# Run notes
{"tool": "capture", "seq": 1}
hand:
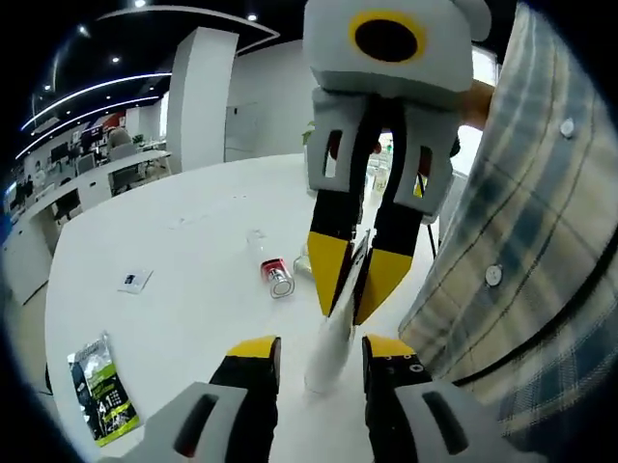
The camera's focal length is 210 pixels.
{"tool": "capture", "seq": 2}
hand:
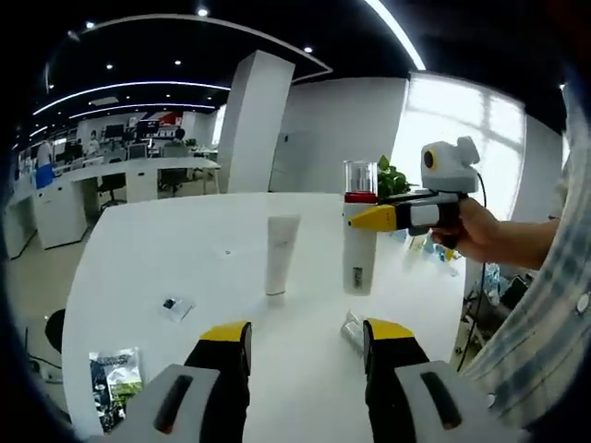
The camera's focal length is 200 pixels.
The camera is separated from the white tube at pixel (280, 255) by 33.1 cm.
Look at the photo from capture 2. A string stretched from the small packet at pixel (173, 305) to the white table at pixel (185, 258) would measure 16.8 cm.
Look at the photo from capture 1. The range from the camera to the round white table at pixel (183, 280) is 29.0 cm.
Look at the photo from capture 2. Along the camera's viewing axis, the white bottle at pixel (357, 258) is 22.1 cm out.
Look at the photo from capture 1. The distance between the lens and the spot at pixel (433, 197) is 8.5 cm.
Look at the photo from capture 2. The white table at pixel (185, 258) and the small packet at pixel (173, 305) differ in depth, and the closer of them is the small packet.
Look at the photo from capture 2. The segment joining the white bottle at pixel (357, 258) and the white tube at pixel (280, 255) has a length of 15.1 cm.
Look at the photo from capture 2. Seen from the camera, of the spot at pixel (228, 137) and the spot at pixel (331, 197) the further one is the spot at pixel (228, 137).
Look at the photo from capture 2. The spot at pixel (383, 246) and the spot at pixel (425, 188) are 57.6 cm apart.
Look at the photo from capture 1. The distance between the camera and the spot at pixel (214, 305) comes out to 26.5 cm.
